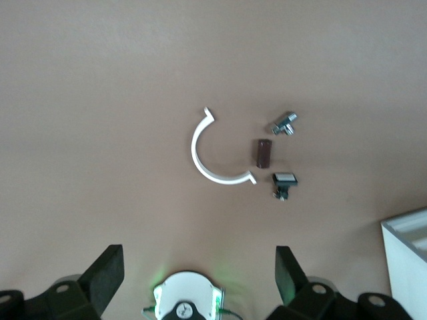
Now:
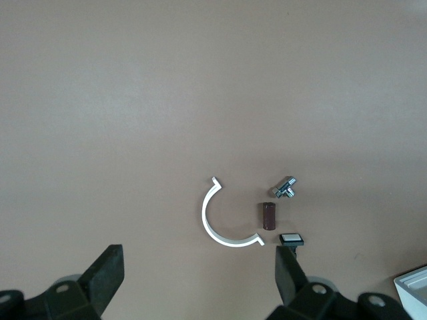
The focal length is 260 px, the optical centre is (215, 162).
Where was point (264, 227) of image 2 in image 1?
[257, 165]
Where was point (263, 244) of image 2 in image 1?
[255, 182]
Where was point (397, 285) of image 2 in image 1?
[384, 227]
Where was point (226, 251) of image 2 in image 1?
[216, 187]
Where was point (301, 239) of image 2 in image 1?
[295, 179]
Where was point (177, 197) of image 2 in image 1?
[165, 128]
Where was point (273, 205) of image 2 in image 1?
[270, 142]
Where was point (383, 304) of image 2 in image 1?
on the gripper
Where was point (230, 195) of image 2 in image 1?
[223, 129]
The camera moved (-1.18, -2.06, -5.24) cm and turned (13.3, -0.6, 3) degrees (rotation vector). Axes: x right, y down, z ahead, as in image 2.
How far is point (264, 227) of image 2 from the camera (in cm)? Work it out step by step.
In image 1: (257, 165)
Lens distortion: small
Without the rotation = (257, 165) rotated by (-13.3, 0.6, -3) degrees = (263, 224)
Disparity in y = 224 - 227 = -3 px, too small to triangulate
Depth: about 61.1 cm
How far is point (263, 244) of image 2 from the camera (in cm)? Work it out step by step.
In image 1: (255, 182)
Lens distortion: small
Without the rotation = (255, 182) rotated by (-13.3, 0.6, -3) degrees = (262, 243)
Disparity in x = 262 - 263 = -1 px, too small to triangulate
Depth: about 61.5 cm
